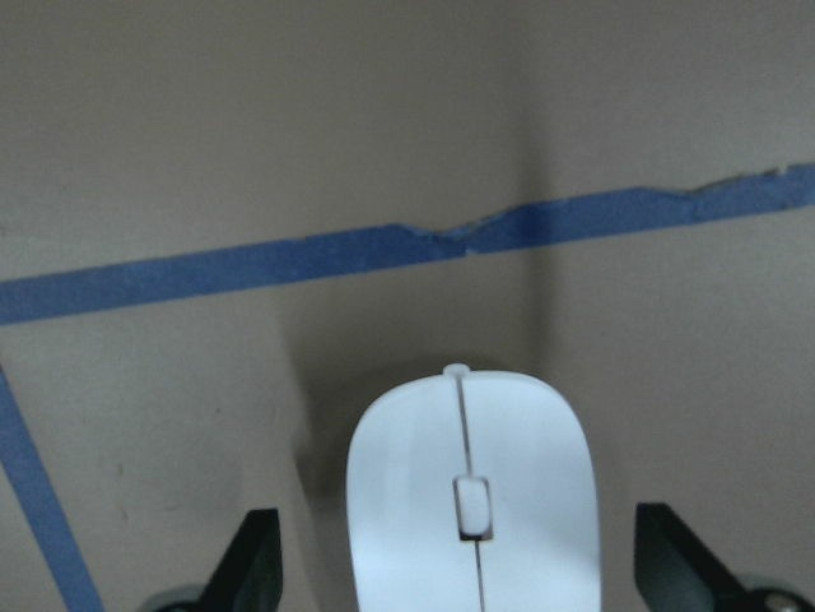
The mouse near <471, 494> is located 3.4cm from the end effector's fingertips.
